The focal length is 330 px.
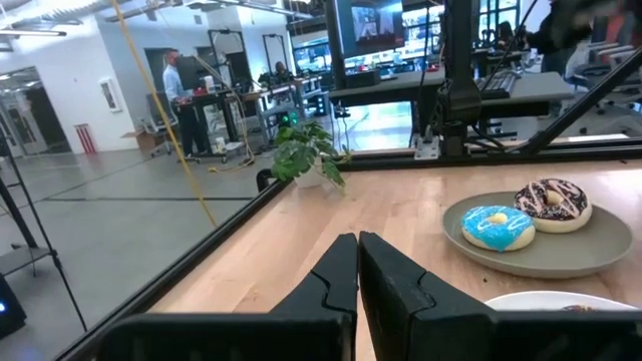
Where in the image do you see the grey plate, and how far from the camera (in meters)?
[603, 246], 0.355 meters

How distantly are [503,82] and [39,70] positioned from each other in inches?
229.36

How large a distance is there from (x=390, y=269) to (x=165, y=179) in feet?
12.988

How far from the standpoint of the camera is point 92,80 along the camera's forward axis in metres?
4.621

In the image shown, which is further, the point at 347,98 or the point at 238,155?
the point at 238,155

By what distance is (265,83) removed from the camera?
13.582 feet

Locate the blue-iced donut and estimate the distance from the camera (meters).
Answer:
[498, 226], 0.380 meters

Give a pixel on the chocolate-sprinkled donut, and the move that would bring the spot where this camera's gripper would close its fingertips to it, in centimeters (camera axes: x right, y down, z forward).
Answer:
(551, 199), offset (27.6, 0.1, 29.5)

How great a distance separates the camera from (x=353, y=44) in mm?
1209

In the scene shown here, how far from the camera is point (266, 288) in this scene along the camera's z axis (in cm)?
40.2

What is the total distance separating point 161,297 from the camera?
1.361 ft

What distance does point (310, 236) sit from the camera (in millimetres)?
508

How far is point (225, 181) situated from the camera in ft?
10.758

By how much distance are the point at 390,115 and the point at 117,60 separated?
394.9 cm

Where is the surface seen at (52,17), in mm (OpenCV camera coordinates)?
(-3621, -2216, 4298)

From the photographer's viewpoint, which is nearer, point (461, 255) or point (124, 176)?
point (461, 255)

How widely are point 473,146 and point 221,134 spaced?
376.0 centimetres

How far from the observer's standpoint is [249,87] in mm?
4093

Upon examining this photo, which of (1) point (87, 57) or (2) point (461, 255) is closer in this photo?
(2) point (461, 255)

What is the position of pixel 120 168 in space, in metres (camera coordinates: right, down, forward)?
(-2.578, -0.182, 4.098)
